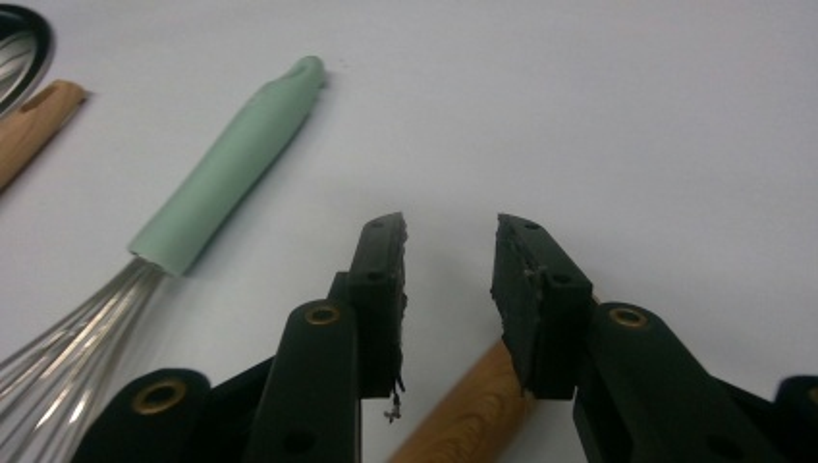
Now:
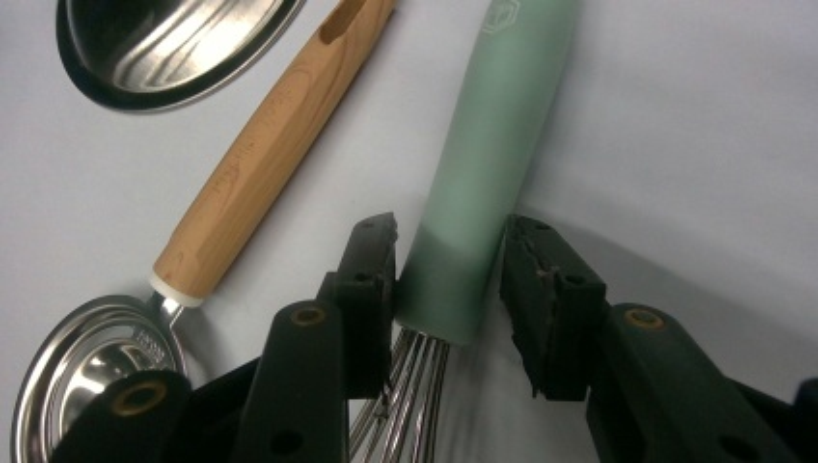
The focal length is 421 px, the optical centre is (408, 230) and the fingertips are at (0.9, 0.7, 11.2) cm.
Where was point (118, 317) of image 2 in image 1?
out of view
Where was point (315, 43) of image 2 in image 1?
[15, 113]
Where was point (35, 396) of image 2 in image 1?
out of view
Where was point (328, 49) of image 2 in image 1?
[24, 116]
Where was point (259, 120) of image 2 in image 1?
out of view
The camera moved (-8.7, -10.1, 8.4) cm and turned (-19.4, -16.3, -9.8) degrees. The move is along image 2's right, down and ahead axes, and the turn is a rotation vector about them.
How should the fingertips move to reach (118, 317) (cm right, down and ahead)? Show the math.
Same point in image 1: out of view, so can't triangulate
Depth by eye ≈ 14.1 cm
Right of the camera = (x − centre x) × depth / focal length = (118 − 408) × 14.1 / 421 = -9.7 cm
Down from the camera = (y − centre y) × depth / focal length = (317 − 230) × 14.1 / 421 = 2.9 cm
Offset = (right, down, depth) − fingertips = (-9.7, 2.9, 14.1) − (0.9, 0.7, 11.2) = (-10.6, 2.2, 2.9) cm
Would the fingertips close on that exact spot? no
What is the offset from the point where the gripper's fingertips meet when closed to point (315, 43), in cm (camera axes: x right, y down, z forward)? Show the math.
Same point in image 1: (15, 113)
Lens distortion: small
Corrected for the turn = (15, 113) rotated by (19.4, 16.3, 9.8) degrees = (185, -78)
Disparity in x = 185 − 315 = -130 px
Pixels from centre = 185 − 408 = -223 px
Depth = (focal length × move right − pixels from centre × move ahead) / disparity = (421 × (-8.7) − (-223) × 8.4) / (-130) = (-3662.7 − (-1873.2)) / (-130) = -1789.5 / (-130) = 13.8 cm
Right of the camera = (x − centre x) × depth / focal length = (315 − 408) × 13.8 / 421 = -3.0 cm
Down from the camera = (y − centre y) × depth / focal length = (43 − 230) × 13.8 / 421 = -6.1 cm
Offset = (right, down, depth) − fingertips = (-3.0, -6.1, 13.8) − (0.9, 0.7, 11.2) = (-3.9, -6.8, 2.6) cm
Would the fingertips close on that exact spot? no
